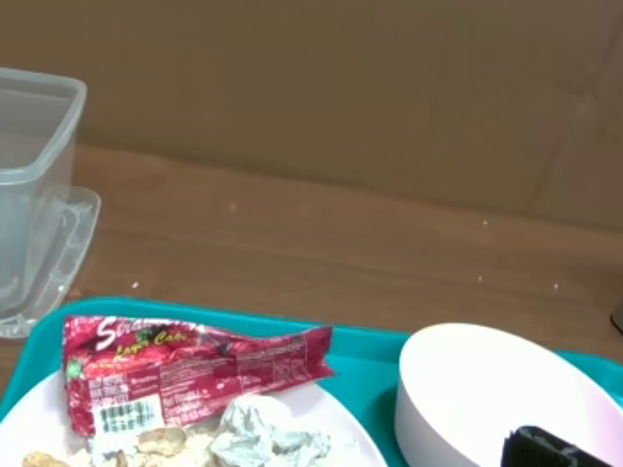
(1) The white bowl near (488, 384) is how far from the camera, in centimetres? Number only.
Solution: 34.9
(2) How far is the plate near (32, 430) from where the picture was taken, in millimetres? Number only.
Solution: 273
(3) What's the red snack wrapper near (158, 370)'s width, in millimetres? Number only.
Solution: 47
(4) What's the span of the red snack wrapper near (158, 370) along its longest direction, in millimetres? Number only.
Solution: 135
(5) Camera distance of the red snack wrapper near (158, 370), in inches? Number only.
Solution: 11.2
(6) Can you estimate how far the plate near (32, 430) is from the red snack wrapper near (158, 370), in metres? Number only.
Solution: 0.065
